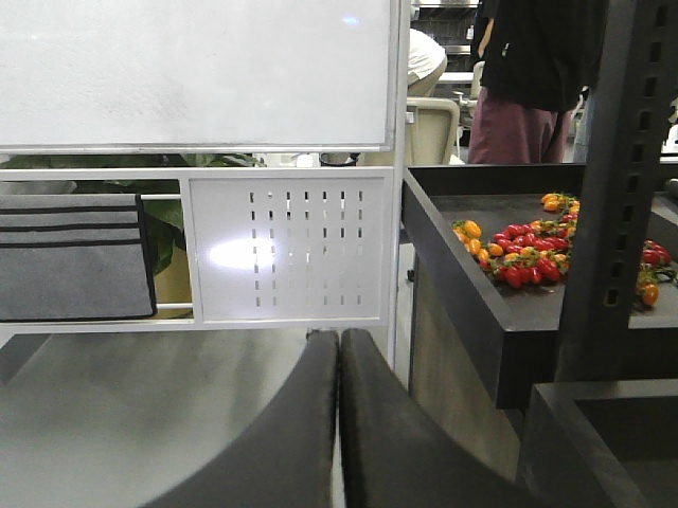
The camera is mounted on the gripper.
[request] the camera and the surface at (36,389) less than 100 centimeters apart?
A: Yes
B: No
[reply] B: No
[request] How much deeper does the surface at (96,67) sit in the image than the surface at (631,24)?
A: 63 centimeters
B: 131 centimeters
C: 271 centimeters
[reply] A: 63 centimeters
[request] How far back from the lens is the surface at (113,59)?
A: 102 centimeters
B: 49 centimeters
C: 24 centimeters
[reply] A: 102 centimeters
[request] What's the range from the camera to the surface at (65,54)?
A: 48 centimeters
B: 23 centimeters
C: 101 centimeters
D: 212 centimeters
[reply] C: 101 centimeters
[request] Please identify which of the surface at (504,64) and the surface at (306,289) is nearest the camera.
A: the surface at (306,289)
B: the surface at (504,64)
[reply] A: the surface at (306,289)
